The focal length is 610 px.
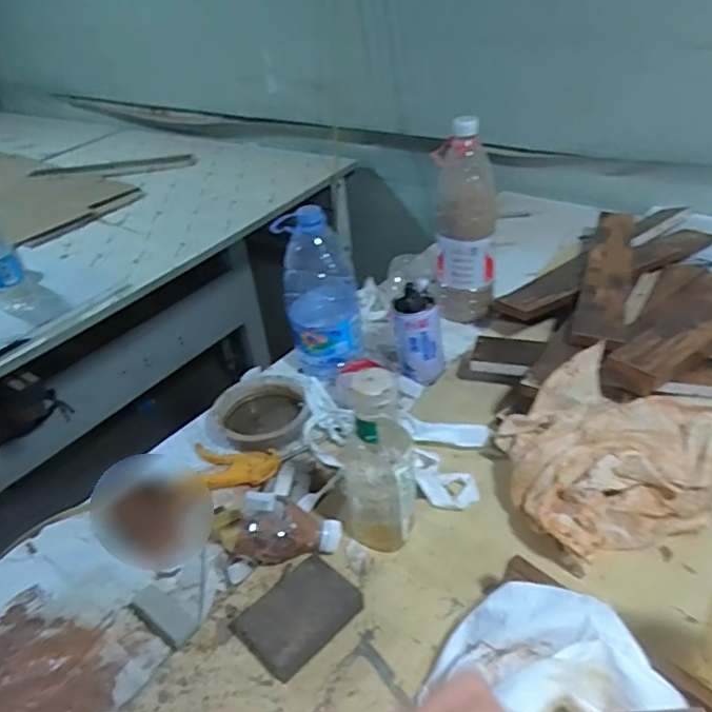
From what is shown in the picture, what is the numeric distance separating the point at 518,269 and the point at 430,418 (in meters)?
0.530

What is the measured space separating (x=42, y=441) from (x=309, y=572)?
1.360 m

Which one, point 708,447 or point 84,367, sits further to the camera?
point 84,367

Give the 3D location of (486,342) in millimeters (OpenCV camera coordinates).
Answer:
(182, -18, 861)

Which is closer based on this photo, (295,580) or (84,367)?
(295,580)

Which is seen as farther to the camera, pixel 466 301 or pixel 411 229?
pixel 411 229

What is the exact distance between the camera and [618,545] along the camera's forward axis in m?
0.614

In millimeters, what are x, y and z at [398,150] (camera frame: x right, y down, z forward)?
(107, -514, 1536)

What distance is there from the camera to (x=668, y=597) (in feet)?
1.875

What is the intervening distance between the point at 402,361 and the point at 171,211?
0.889 meters

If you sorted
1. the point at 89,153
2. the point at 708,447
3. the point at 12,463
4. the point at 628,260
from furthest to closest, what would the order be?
the point at 89,153 → the point at 12,463 → the point at 628,260 → the point at 708,447

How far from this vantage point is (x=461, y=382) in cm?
86.2

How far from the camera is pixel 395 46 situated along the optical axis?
1339mm

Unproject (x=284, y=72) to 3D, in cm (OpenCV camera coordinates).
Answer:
(-17.4, -69.6, 150.8)

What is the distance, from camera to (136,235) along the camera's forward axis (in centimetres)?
139.2

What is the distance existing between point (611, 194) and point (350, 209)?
68.1 cm

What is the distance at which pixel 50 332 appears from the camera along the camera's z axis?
1.156 m

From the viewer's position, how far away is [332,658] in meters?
0.567

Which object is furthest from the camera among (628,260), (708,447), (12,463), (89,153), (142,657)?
(89,153)

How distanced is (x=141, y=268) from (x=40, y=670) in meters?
0.848

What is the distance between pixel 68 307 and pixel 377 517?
0.849 metres

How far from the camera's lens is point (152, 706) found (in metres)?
0.550

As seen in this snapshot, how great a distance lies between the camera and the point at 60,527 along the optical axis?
30.19 inches
